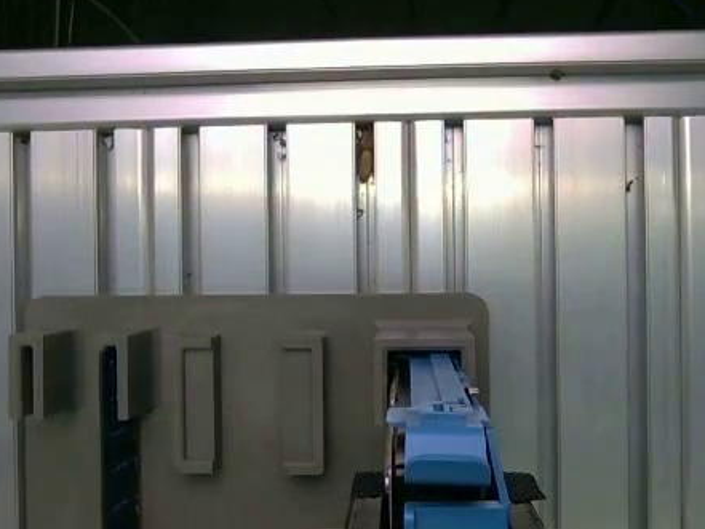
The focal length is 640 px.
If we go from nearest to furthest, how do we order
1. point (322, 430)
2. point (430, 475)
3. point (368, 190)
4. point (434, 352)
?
point (430, 475) < point (434, 352) < point (322, 430) < point (368, 190)

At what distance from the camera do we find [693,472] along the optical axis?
0.270 m

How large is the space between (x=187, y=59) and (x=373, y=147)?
3.68 inches

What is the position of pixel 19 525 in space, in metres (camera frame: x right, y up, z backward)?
(-0.153, -0.120, -0.303)

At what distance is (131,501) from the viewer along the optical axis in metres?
0.282

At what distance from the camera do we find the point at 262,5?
1.129 meters

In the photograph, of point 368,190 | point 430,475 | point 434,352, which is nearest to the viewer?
point 430,475

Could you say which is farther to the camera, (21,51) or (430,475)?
(21,51)

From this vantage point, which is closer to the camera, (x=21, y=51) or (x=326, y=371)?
(x=326, y=371)

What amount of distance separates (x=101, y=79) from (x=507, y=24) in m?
0.931

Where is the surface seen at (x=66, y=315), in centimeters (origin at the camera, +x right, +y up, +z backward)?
(-12.8, -2.3, -29.3)

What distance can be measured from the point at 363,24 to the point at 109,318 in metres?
0.939

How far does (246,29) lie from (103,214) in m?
0.924

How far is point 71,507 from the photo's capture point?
0.293 metres

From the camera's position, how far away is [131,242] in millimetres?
297

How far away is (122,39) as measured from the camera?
116.2cm

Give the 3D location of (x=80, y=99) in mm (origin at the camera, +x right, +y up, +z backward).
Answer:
(-125, 76, -300)

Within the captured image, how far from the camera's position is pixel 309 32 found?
3.674 feet

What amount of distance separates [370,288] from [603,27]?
3.216ft

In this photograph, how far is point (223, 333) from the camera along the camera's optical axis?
0.929 ft

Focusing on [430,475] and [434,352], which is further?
[434,352]

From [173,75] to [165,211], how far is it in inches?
2.44

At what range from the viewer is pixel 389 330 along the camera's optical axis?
10.08 inches
